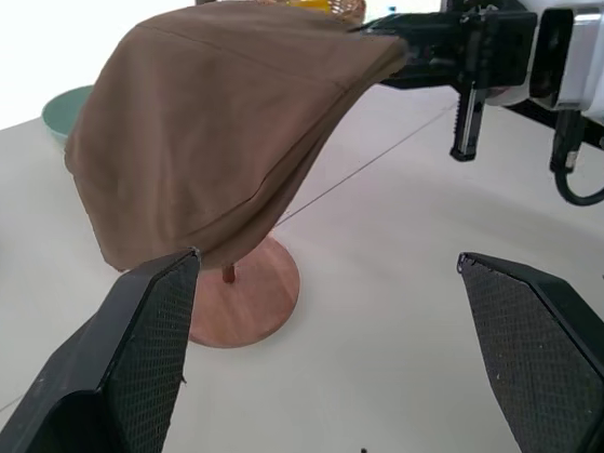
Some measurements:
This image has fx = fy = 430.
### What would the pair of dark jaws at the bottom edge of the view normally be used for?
They are normally used for gripping and picking up objects.

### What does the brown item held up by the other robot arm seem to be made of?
Fabric

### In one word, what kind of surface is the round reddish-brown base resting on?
Table

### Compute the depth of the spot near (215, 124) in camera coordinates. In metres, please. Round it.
0.21

